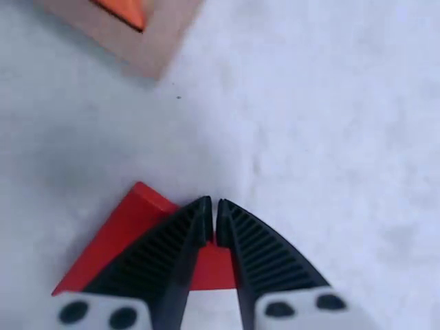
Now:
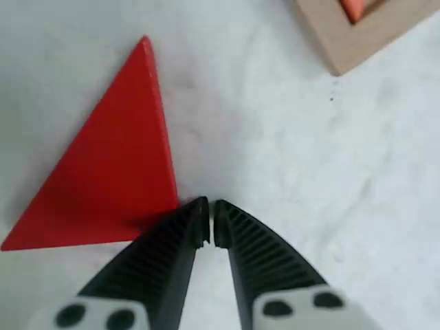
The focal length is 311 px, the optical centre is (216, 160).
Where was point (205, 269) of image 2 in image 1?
hidden
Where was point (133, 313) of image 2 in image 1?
on the gripper
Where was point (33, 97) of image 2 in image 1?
out of view
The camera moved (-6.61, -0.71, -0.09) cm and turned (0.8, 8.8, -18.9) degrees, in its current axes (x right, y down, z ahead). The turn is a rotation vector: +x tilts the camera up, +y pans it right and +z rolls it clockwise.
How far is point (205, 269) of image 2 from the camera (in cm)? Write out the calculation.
Match in image 1: hidden, so can't triangulate
Depth by eye ≈ 14.5 cm
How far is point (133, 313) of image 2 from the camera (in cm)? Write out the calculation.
Match in image 1: it moves with the camera, so can't triangulate
Depth by eye ≈ 7.4 cm
